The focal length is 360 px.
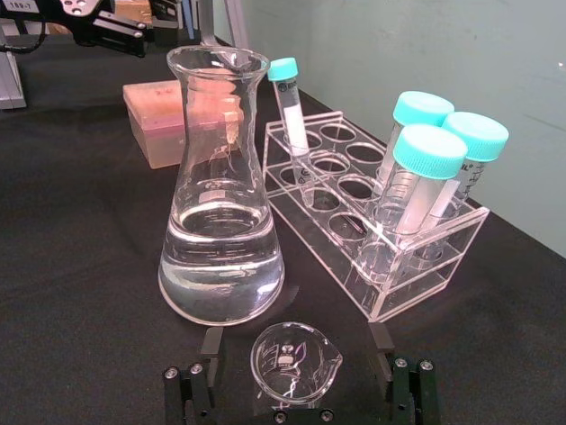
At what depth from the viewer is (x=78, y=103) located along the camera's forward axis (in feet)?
1.413

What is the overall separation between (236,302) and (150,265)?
7.9 cm

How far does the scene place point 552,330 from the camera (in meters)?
0.242

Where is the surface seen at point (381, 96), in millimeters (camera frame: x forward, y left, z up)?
(872, -241, 285)

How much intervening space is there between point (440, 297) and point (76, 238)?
27.4cm

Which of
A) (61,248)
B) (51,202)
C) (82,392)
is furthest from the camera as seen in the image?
(51,202)

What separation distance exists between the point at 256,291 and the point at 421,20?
2.420ft

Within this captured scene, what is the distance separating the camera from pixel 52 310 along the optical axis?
0.712ft

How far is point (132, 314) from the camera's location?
22.0 cm

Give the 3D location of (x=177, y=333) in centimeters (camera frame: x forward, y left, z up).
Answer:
(21.3, 6.4, -7.3)

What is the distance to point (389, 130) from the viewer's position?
0.886 m

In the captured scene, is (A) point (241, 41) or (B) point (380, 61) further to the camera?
(B) point (380, 61)

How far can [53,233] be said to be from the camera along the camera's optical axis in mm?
266

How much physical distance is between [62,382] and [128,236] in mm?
113

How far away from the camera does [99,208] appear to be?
292 mm

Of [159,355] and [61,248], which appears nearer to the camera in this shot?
[159,355]

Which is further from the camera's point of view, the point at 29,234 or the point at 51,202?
the point at 51,202

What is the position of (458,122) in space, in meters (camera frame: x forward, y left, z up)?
(0.193, -0.096, 0.049)

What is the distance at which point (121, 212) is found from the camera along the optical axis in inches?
11.49

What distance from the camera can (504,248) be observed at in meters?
0.303

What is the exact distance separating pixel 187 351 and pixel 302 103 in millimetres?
399

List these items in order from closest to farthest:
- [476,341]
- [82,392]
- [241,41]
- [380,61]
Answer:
[82,392] → [476,341] → [241,41] → [380,61]

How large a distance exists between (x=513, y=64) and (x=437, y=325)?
22.76 inches
